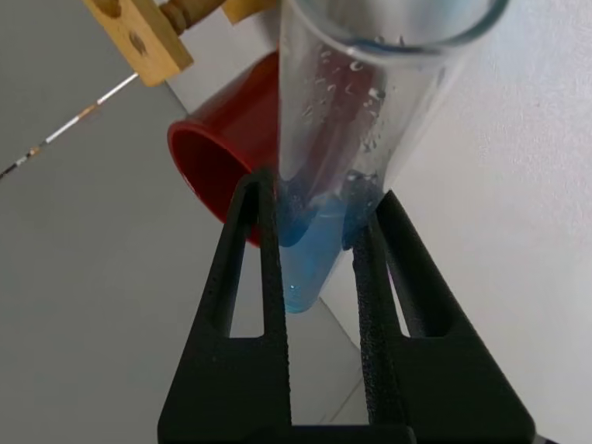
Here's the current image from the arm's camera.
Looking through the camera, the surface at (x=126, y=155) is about 15.8 inches away.
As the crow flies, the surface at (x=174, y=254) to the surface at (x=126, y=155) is 3.7 inches.
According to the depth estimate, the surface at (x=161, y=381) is 17.3 inches from the camera.
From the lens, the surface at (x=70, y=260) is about 15.1 inches away.
